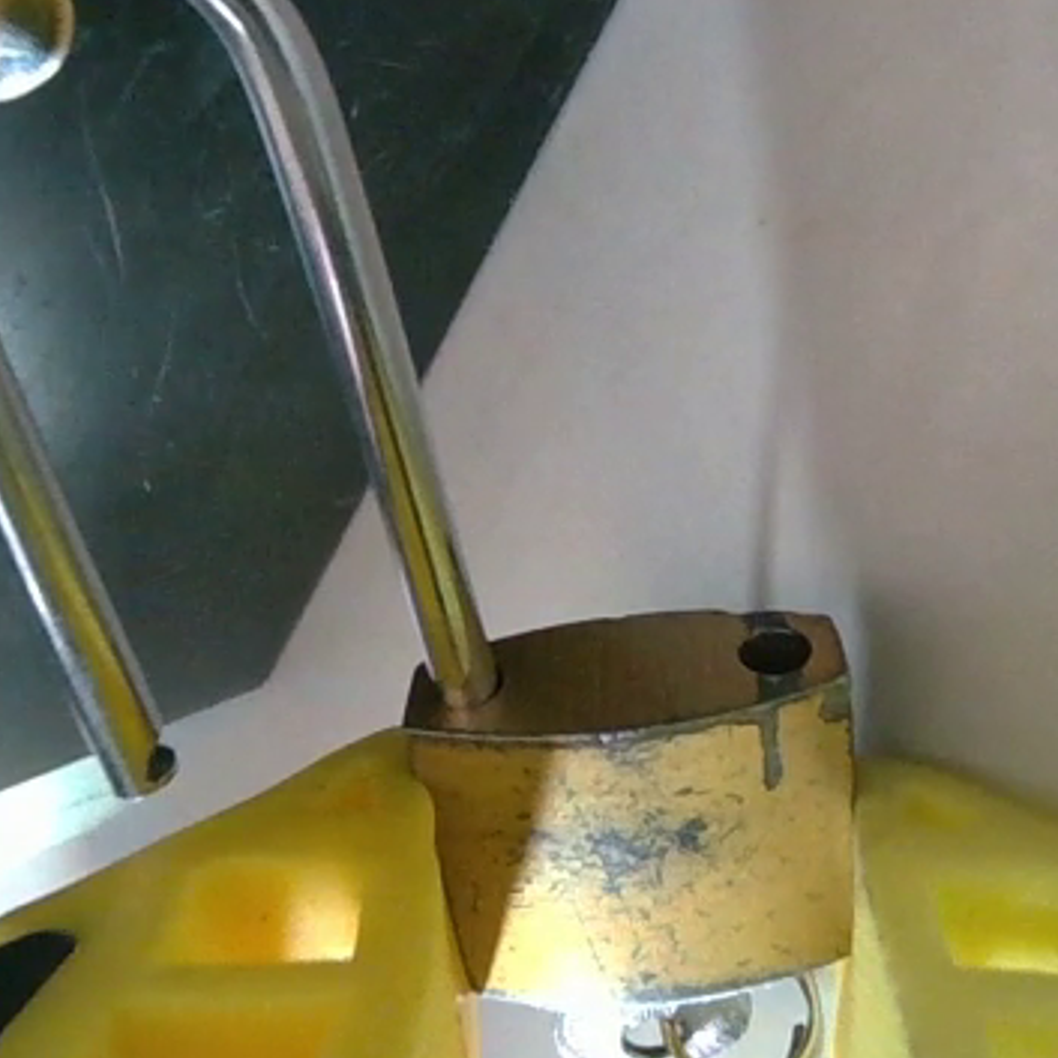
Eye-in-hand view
Prompt: To grasp the padlock near (636, 795), what opening width is needed (m)? A rough figure will do.
Response: 0.03 m

Prompt: Depth to the padlock near (636, 795), please. Give it in m. A rough figure will do.
Response: 0.08 m

Prompt: Give the 3D distance separating the key near (645, 1047) and the padlock near (636, 795). Give it in m. A rough figure will do.
Response: 0.03 m

Prompt: Camera distance of the key near (645, 1047) (m)? A rough figure will do.
Response: 0.09 m

